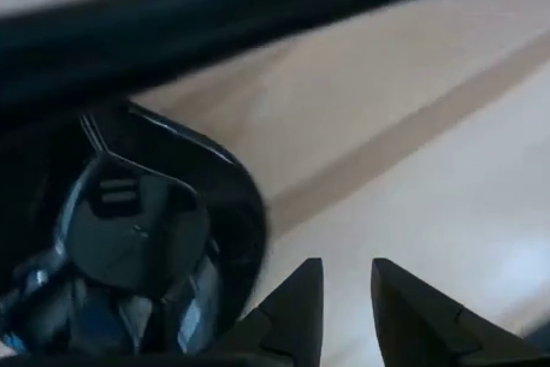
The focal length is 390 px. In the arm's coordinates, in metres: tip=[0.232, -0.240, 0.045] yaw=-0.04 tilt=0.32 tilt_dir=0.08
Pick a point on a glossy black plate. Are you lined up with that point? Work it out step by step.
Glossy black plate: pixel (107, 250)
Spot straight below the gripper: (294, 214)
Gap right in the picture: about -0.068 m
Gap up in the picture: about 0.000 m
Picture right, in the arm's axes = (cos(yaw), sin(yaw)) = (cos(-0.04), sin(-0.04)) = (0.999, -0.040)
Picture up, in the arm's axes = (-sin(yaw), cos(yaw)) = (0.040, 0.999)
Move = gap right * picture right + gap up * picture up = -0.068 * (0.999, -0.040) + 0.000 * (0.040, 0.999) = (-0.068, 0.003) m
New position = tip + move = (0.232, -0.240) + (-0.068, 0.003) = (0.164, -0.237) m
Length of the move = sqrt((-0.068)^2 + 0.003^2) = 0.068 m
Lined up (within 0.02 m)? 0.068 >= 0.02, so no
